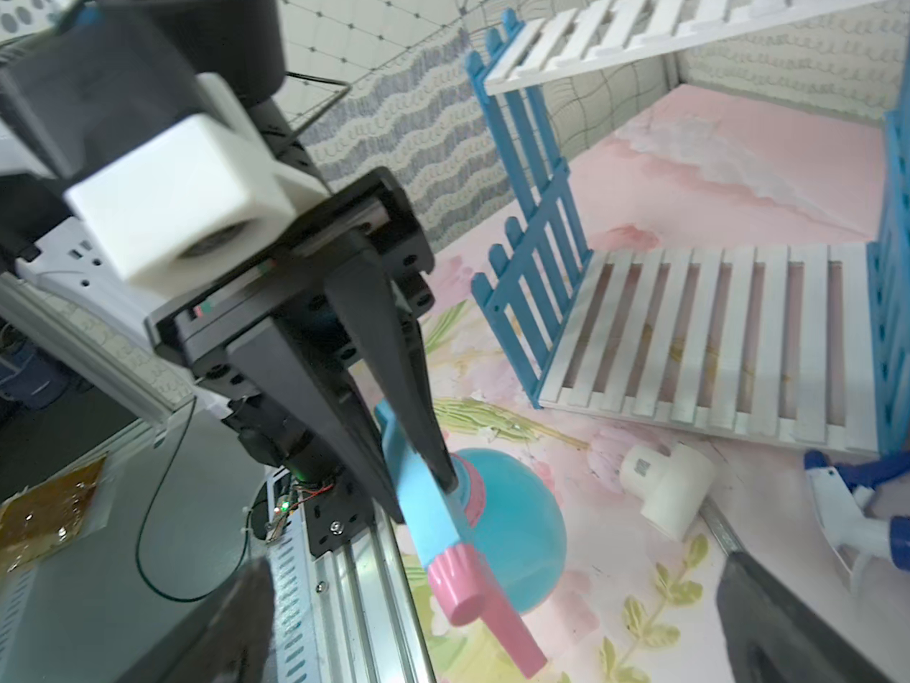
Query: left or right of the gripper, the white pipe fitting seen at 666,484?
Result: right
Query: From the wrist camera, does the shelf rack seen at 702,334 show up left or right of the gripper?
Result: right
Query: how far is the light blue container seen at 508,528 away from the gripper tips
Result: 9.8 cm
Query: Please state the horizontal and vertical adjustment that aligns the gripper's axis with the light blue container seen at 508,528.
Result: right 0.6 cm; down 6.8 cm
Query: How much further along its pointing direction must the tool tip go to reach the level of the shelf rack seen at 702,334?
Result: 34.4 cm
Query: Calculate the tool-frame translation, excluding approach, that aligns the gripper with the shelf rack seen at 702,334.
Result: right 20.1 cm; down 14.1 cm
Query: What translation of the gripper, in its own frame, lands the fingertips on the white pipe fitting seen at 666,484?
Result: right 13.2 cm; down 18.9 cm; forward 21.2 cm
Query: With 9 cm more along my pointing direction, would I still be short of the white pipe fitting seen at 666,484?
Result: yes
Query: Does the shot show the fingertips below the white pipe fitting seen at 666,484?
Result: yes
